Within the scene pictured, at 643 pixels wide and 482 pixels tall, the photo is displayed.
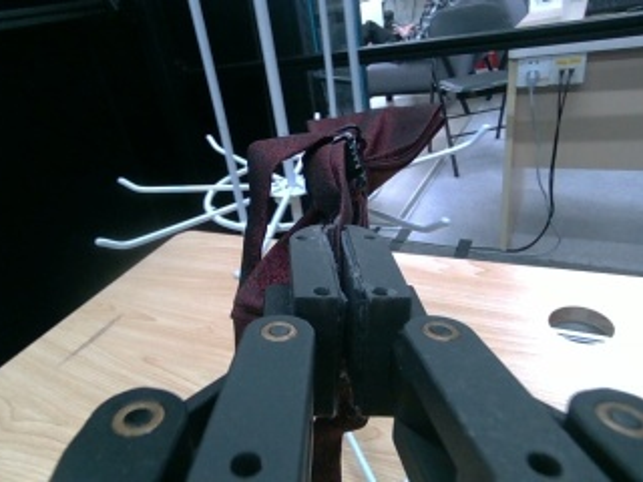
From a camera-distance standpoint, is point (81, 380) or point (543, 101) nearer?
point (81, 380)

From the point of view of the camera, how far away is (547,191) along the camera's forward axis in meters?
1.74

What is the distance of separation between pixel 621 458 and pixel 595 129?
1.51 metres

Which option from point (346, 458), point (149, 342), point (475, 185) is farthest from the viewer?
point (475, 185)

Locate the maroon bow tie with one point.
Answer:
[344, 171]

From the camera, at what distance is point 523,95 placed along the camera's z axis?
1337mm

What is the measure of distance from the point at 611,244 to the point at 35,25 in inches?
73.99

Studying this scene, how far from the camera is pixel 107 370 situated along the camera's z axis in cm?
43.4

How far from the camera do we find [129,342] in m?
0.47

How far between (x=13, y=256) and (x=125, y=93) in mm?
525

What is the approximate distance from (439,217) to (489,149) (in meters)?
0.83

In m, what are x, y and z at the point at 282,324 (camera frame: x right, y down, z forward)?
(-0.007, 0.014, 0.073)

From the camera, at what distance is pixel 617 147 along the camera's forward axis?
1307 millimetres

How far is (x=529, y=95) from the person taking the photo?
132.9cm

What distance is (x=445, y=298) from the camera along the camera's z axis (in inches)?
17.90

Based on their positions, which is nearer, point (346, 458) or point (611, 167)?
point (346, 458)

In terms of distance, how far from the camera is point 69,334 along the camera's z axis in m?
0.50

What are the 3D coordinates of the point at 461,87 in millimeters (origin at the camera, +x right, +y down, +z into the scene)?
(692, -766, 2207)
